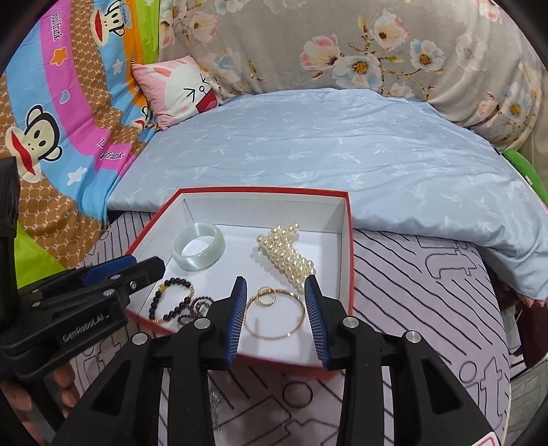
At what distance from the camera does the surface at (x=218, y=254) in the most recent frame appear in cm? About 25.6 cm
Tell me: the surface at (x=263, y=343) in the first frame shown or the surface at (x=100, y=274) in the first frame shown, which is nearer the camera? The surface at (x=100, y=274) in the first frame shown
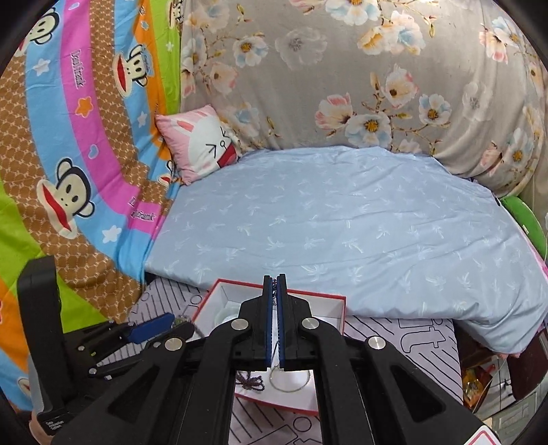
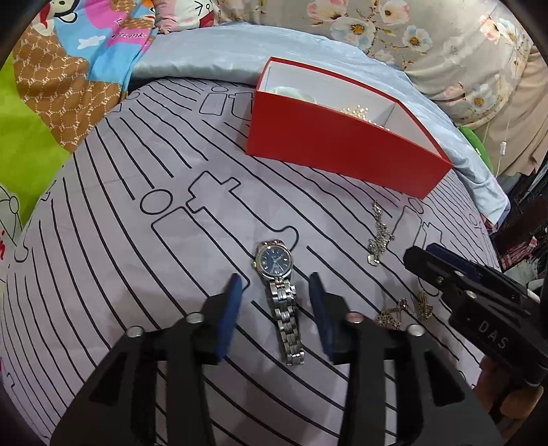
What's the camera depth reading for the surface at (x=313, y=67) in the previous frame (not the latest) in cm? About 68.8 cm
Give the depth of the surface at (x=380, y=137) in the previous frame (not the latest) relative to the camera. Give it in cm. About 83.6 cm
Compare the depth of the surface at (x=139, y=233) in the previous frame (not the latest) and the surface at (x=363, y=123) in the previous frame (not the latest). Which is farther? The surface at (x=363, y=123) in the previous frame (not the latest)
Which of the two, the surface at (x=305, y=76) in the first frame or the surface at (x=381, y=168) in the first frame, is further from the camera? The surface at (x=305, y=76) in the first frame
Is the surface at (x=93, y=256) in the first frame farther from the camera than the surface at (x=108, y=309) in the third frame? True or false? True
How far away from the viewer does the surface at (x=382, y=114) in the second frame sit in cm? About 74.7 cm
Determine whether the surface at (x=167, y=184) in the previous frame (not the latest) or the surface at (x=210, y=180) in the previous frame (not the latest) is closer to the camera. The surface at (x=167, y=184) in the previous frame (not the latest)
